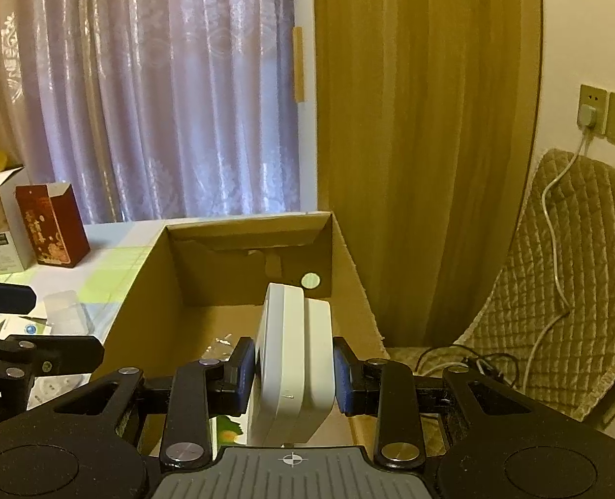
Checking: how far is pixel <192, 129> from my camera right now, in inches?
Pixel <192, 129> sits about 58 inches away.

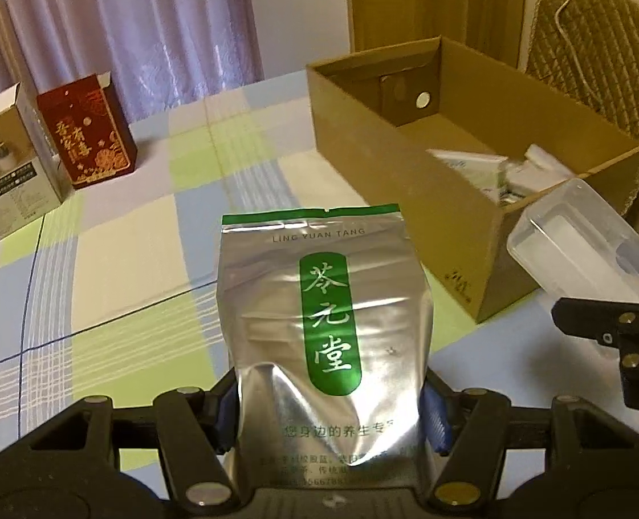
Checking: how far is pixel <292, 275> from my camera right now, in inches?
Pixel <292, 275> sits about 6 inches away.

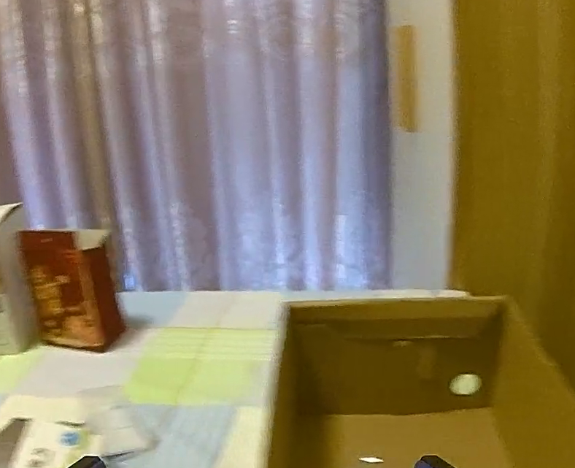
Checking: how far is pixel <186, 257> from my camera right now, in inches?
Pixel <186, 257> sits about 67 inches away.

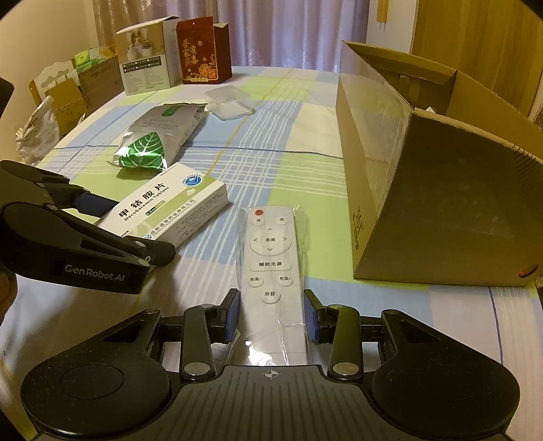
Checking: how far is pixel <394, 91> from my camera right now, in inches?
Pixel <394, 91> sits about 4 inches away.

